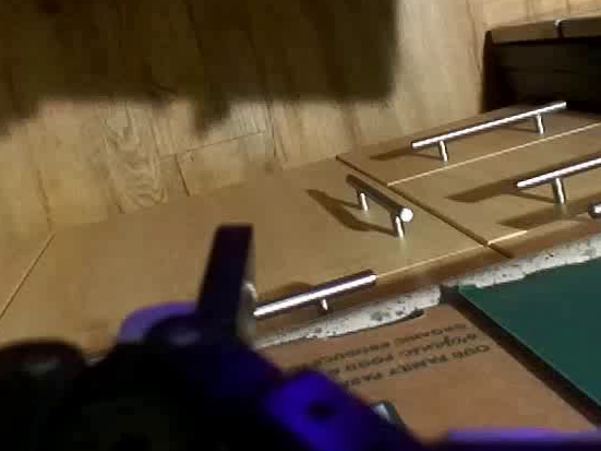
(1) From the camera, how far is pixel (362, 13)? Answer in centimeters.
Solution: approx. 128.7 cm
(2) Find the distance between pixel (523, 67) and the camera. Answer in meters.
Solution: approx. 1.230 m
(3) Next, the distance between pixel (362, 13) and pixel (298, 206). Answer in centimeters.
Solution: approx. 50.5 cm
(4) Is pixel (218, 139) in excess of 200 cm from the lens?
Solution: no
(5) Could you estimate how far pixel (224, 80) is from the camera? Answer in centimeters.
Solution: approx. 127.6 cm
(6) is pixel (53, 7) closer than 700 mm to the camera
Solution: no
